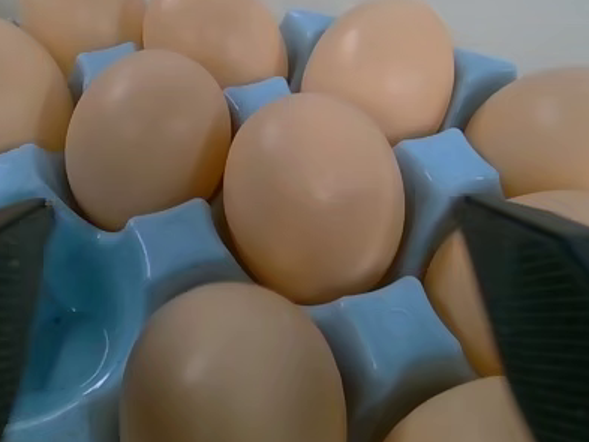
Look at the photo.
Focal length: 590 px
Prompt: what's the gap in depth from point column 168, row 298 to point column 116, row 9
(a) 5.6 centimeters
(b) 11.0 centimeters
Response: (a) 5.6 centimeters

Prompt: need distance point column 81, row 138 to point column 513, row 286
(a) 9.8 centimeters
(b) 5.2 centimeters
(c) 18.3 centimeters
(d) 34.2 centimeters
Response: (a) 9.8 centimeters

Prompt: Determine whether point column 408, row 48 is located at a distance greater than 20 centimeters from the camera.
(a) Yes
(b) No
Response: (b) No

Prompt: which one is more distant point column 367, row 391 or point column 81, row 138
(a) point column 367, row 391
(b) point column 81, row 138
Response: (b) point column 81, row 138

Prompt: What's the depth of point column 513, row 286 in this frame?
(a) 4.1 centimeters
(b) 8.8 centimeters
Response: (b) 8.8 centimeters

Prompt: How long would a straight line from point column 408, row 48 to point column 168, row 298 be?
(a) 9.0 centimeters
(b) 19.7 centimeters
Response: (a) 9.0 centimeters

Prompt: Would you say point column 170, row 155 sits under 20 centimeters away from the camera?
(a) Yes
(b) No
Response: (a) Yes

